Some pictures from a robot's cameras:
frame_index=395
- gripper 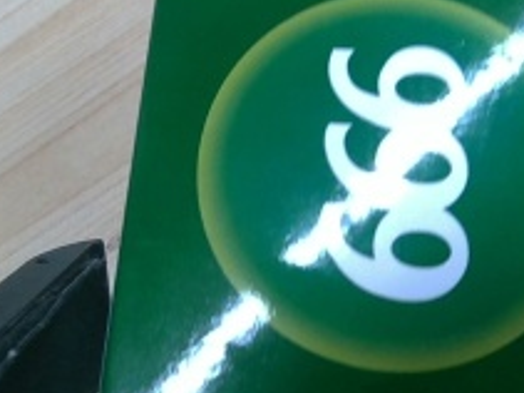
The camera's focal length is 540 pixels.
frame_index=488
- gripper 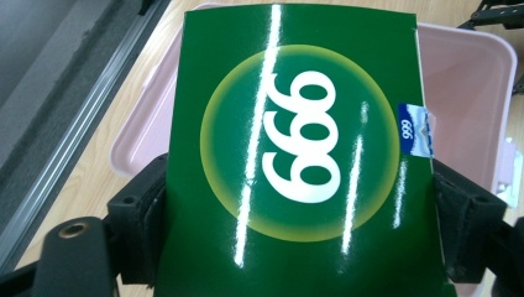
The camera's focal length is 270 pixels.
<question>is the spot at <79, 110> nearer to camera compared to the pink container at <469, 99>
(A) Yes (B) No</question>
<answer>B</answer>
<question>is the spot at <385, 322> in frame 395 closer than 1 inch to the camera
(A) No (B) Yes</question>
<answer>A</answer>
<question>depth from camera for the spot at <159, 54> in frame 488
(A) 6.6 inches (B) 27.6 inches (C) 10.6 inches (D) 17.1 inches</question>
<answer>D</answer>
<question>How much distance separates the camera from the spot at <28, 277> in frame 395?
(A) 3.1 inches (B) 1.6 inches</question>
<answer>A</answer>
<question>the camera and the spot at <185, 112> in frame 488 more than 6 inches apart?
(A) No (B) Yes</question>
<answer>A</answer>
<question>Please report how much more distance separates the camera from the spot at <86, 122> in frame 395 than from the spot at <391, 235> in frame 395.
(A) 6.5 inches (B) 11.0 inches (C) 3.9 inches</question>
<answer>C</answer>
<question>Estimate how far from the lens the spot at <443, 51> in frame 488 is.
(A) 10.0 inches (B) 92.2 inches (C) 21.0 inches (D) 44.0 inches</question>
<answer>A</answer>
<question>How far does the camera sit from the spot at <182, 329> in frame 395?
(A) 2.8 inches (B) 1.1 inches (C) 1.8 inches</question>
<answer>A</answer>
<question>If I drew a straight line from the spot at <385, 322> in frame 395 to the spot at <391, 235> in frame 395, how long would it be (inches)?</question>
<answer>0.4 inches.</answer>
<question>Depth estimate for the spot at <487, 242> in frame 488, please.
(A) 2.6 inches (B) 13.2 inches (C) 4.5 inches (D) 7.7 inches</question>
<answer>A</answer>
